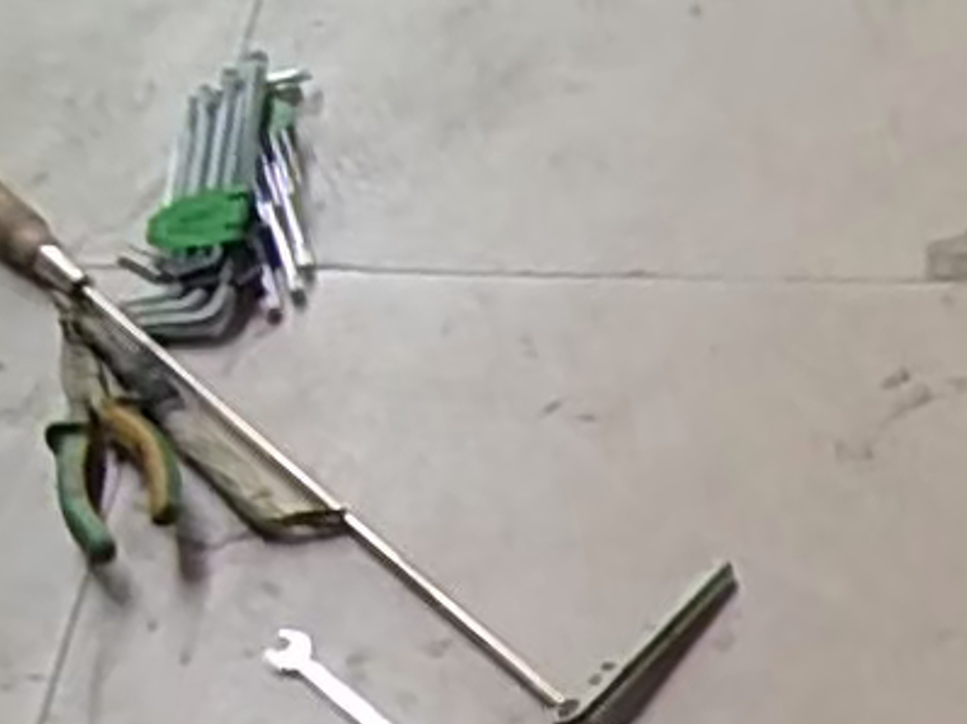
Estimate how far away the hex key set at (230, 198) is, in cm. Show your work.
Endpoints: (221, 69), (221, 344)
True size ~ 13.9 cm
Apparent size = 344 - 69 = 275 px
Focal length ~ 1650 px
Depth = focal length * true size / apparent size = 1650 * 13.9 / 275 = 83.4 cm
